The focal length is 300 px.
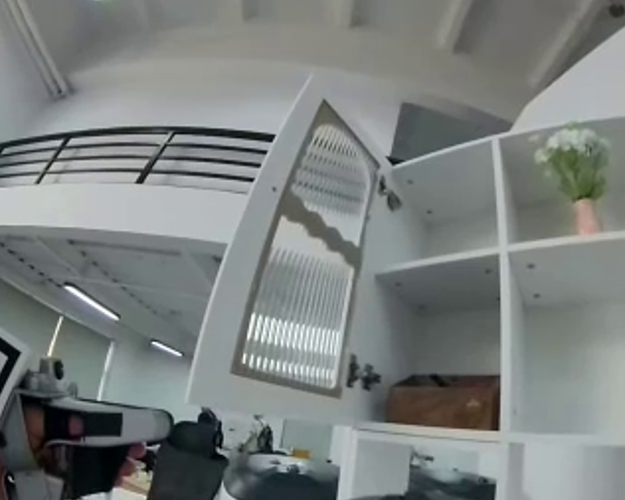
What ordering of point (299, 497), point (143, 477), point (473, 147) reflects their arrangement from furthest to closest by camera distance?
point (143, 477)
point (299, 497)
point (473, 147)

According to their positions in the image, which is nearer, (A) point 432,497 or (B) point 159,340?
(A) point 432,497

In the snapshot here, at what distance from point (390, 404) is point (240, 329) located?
30.5cm

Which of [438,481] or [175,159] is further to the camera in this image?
[175,159]

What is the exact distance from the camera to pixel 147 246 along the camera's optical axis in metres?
2.620

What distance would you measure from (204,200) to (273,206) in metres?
2.170

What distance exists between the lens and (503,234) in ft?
1.498

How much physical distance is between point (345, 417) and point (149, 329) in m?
5.813

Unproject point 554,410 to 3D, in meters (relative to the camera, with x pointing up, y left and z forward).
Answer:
(-0.304, -0.481, 0.405)

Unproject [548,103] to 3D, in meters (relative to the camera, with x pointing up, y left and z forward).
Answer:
(1.137, -1.488, 1.650)

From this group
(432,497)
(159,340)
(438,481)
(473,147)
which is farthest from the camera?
(159,340)

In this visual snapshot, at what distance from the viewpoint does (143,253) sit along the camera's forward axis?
313.7 cm

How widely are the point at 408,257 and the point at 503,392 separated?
18.07 inches

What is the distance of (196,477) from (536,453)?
1.737 m

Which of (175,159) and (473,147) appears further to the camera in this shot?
(175,159)

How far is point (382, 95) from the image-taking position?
3.672 m

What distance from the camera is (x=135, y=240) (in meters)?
2.543

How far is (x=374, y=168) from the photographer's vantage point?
2.377 ft

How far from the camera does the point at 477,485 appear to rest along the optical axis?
2.779ft

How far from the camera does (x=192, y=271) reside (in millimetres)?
3192

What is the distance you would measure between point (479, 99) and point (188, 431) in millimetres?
4486

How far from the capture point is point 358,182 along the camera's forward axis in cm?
66.2

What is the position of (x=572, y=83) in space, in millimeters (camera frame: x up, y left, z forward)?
(1181, -1463, 1400)
